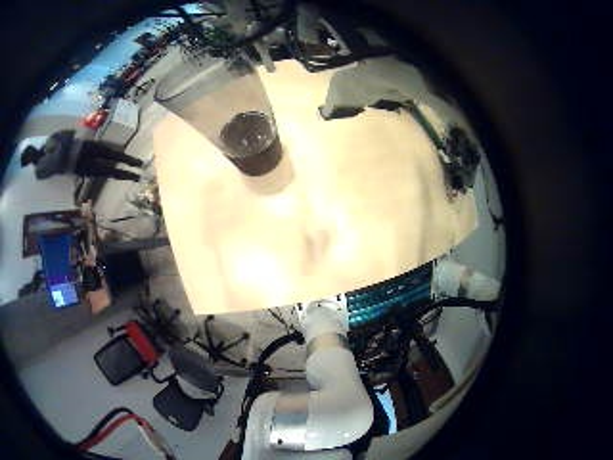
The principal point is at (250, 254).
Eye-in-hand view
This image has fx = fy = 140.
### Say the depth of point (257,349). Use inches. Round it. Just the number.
52

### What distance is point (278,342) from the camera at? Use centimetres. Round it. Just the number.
40

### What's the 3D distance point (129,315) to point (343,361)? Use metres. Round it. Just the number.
2.49

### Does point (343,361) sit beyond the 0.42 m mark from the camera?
Nope

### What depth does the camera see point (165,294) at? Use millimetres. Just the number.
1561

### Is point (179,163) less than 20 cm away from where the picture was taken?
Nope

